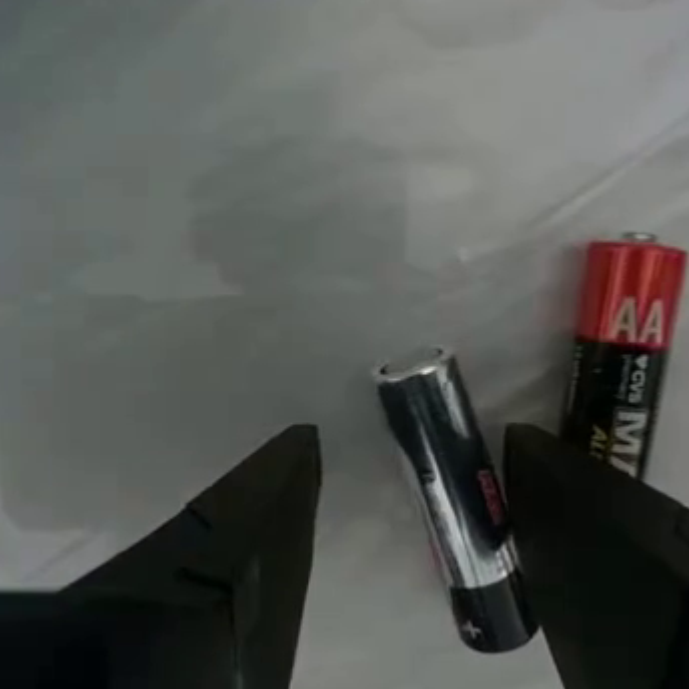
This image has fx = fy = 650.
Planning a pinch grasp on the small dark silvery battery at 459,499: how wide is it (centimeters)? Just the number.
1.3

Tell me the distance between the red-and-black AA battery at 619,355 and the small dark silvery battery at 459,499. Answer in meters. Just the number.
0.033

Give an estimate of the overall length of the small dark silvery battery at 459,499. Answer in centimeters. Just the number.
5.0

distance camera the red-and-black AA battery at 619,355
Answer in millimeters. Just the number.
99

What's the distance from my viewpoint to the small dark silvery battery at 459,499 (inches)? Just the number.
4.0

